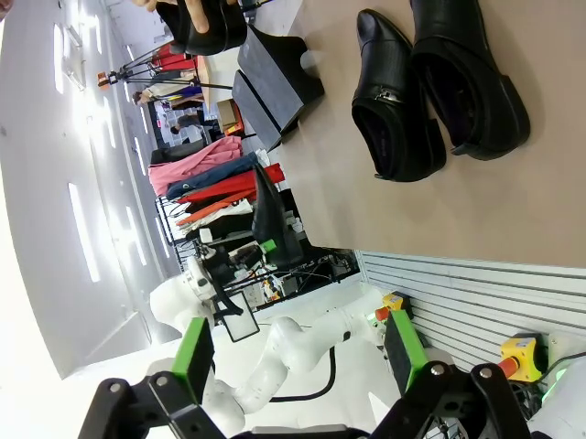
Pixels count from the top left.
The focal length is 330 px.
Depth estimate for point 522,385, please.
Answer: Maybe 507 millimetres.
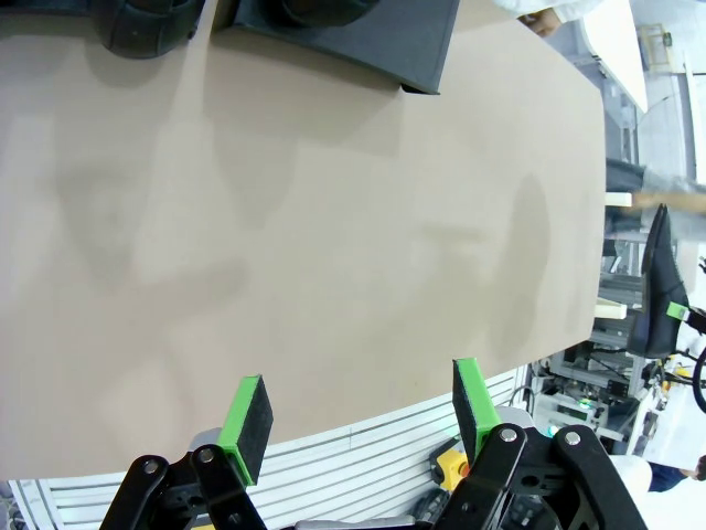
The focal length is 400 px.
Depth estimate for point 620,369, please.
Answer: Maybe 2209 millimetres.
